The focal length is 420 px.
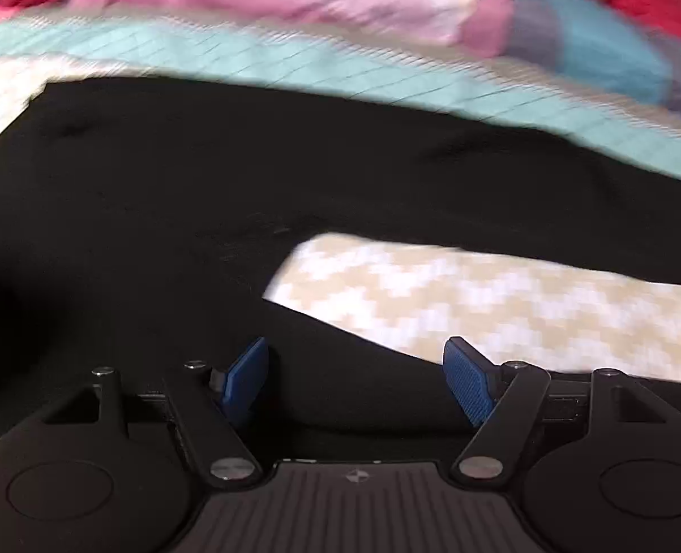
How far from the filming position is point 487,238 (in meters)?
0.231

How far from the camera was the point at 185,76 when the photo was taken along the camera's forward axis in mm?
329

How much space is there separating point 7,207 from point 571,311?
13.87 inches

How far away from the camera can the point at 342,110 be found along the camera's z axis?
0.299 m

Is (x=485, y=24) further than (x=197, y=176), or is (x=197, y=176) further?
(x=485, y=24)

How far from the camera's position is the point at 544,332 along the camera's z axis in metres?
0.191

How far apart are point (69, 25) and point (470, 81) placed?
19.56 inches

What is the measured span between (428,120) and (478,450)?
0.273 metres

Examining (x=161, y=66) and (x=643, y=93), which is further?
(x=643, y=93)

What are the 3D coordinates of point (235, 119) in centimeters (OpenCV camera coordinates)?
(-7.8, -11.3, 28.9)

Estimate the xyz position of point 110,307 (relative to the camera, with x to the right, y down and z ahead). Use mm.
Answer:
(-108, 16, 179)

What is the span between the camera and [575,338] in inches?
7.39

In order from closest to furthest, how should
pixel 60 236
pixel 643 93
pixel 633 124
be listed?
pixel 60 236 → pixel 633 124 → pixel 643 93

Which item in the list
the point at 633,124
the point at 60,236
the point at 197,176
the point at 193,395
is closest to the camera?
the point at 193,395

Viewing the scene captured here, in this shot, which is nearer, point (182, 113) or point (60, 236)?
point (60, 236)

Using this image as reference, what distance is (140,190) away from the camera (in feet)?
0.804

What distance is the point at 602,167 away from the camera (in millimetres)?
270

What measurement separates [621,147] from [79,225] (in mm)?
410

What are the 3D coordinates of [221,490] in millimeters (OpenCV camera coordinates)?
(-18, 32, 56)

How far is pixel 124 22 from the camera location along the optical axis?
379 millimetres

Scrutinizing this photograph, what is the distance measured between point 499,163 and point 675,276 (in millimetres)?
146

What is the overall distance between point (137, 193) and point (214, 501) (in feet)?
0.774

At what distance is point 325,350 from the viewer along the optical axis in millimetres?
158
